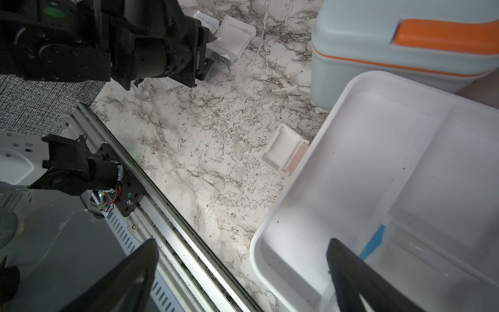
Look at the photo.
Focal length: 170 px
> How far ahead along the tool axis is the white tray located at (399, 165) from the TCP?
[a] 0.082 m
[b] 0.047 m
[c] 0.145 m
[a]
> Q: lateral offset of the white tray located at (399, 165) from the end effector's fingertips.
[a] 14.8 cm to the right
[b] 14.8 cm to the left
[a]
